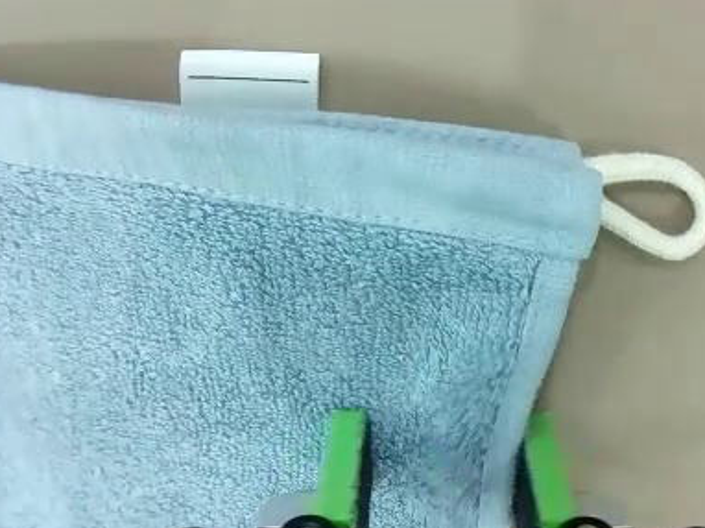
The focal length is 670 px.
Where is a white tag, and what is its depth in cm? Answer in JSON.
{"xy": [218, 78], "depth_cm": 12.9}
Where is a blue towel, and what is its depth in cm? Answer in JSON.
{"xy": [128, 303], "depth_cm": 14.5}
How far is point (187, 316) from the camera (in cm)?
14.6
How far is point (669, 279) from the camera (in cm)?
13.9
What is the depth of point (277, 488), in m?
0.16
